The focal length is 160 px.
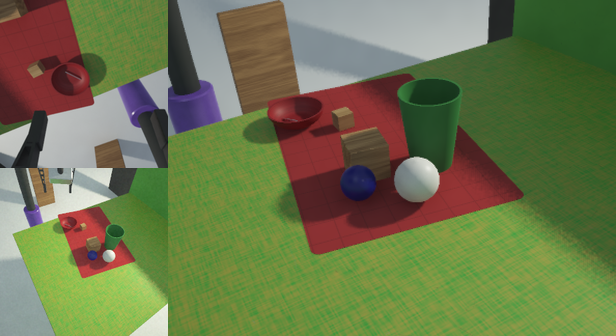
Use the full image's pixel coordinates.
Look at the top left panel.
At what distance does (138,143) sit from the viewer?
164.1cm

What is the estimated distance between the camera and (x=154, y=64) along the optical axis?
1.320 feet

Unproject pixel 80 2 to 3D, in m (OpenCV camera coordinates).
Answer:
(-0.007, -0.161, 0.323)

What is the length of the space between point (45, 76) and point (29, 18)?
135mm

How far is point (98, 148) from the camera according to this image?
159.1 cm

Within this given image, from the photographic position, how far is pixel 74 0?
32.1cm

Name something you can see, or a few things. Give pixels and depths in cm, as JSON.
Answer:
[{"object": "block", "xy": [36, 68], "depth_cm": 36.4}, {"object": "cube", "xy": [3, 10], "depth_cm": 27.7}, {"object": "bowl", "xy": [69, 81], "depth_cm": 41.1}]

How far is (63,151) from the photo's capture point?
164.6cm

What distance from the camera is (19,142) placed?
1.543m

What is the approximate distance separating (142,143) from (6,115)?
152.5 centimetres

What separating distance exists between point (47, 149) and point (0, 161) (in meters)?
0.511

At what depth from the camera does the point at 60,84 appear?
1.342 ft

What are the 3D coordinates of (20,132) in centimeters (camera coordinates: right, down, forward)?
(-56.9, 43.2, 147.7)

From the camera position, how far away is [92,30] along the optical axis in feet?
1.157
